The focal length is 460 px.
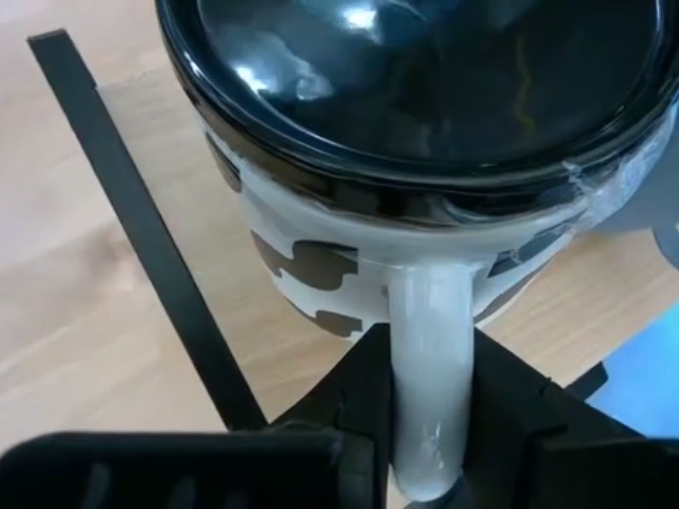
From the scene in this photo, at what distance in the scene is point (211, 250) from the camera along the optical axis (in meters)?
0.168

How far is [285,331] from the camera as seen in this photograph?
6.89 inches

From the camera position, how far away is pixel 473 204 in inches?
2.84

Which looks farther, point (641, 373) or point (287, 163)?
point (641, 373)

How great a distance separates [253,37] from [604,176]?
6.4 cm

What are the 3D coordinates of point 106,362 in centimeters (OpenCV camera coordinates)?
(-14.8, 6.9, 29.9)

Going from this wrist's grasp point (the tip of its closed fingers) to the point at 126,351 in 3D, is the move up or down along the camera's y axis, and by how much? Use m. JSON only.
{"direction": "down", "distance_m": 0.042}

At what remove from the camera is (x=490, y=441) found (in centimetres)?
6.4

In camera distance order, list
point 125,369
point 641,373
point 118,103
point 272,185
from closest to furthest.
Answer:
1. point 272,185
2. point 118,103
3. point 125,369
4. point 641,373

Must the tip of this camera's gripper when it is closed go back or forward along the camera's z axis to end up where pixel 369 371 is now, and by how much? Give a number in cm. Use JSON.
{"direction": "back", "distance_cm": 3.4}

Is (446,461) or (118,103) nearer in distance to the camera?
(446,461)

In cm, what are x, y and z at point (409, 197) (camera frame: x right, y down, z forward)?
(1.1, -0.9, 7.2)

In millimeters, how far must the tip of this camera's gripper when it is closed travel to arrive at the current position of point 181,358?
240

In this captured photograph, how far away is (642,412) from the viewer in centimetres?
122.2

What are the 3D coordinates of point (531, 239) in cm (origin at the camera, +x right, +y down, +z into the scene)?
(3.5, -0.3, 8.1)

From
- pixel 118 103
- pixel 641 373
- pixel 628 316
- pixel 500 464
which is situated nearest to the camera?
pixel 500 464

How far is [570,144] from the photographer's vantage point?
74mm

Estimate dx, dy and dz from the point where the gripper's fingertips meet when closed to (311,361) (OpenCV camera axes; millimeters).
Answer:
(-27, 21, 68)

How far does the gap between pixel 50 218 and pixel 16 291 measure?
0.162ft

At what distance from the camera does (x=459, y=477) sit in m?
0.076

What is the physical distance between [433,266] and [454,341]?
0.014 metres

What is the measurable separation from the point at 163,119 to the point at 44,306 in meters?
0.188

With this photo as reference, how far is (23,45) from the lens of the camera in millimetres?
308

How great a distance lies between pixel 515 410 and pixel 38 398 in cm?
31.3

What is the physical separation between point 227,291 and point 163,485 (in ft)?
0.447

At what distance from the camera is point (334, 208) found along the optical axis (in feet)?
0.253

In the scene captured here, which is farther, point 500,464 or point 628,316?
point 628,316
